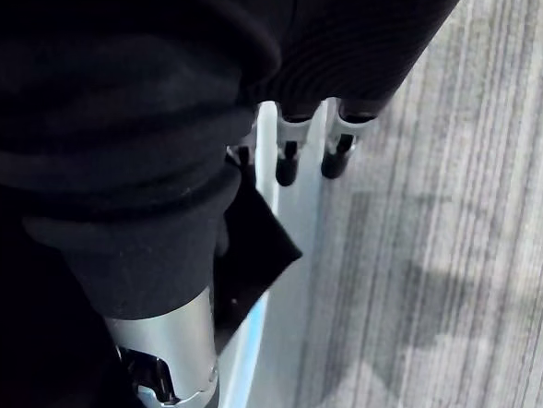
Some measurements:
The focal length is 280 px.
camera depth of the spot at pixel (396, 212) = 34 cm
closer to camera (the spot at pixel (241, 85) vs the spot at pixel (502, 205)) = the spot at pixel (241, 85)
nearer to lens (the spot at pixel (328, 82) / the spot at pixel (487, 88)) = the spot at pixel (328, 82)
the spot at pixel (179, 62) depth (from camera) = 5 cm
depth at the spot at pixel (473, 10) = 32 cm
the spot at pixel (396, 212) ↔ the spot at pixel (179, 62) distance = 34 cm
